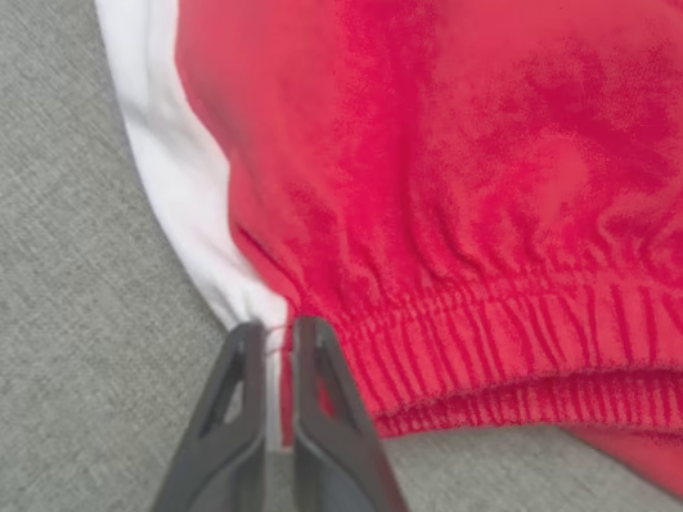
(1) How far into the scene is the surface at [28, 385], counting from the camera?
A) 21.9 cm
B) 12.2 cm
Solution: B
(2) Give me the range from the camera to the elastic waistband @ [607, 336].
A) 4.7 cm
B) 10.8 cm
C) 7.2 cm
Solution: B
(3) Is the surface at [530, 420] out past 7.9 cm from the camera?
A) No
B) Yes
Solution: B
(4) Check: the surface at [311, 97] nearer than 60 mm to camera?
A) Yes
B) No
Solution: B
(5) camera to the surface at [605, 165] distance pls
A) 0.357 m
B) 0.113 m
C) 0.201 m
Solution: B
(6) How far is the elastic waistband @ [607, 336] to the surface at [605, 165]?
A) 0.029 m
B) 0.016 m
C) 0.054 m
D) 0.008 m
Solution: A
